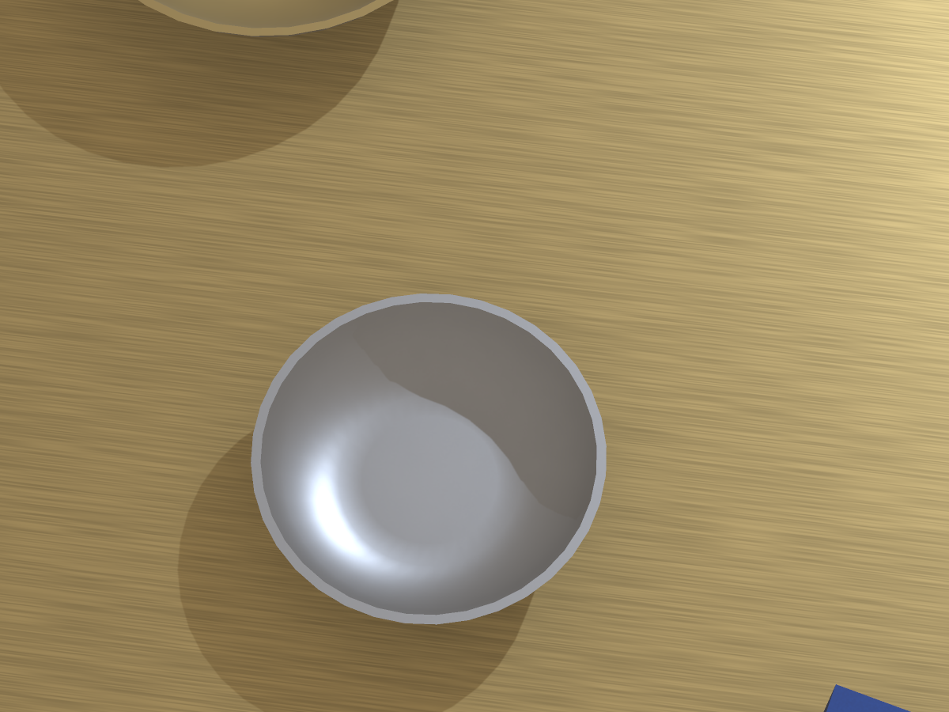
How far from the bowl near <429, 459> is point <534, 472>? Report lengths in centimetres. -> ~3.4 cm
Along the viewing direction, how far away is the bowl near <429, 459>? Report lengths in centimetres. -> Depth: 83.2 cm.
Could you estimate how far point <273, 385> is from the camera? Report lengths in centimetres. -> 81.9 cm, roughly.
